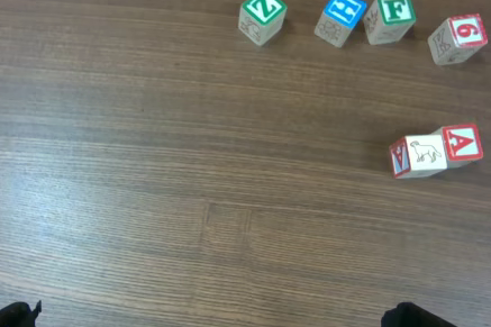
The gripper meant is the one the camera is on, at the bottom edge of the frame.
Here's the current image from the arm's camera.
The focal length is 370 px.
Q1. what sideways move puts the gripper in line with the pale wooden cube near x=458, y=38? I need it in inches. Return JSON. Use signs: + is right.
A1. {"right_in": 8.2}

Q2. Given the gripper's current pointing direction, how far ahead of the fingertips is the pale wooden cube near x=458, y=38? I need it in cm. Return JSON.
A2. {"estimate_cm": 26.7}

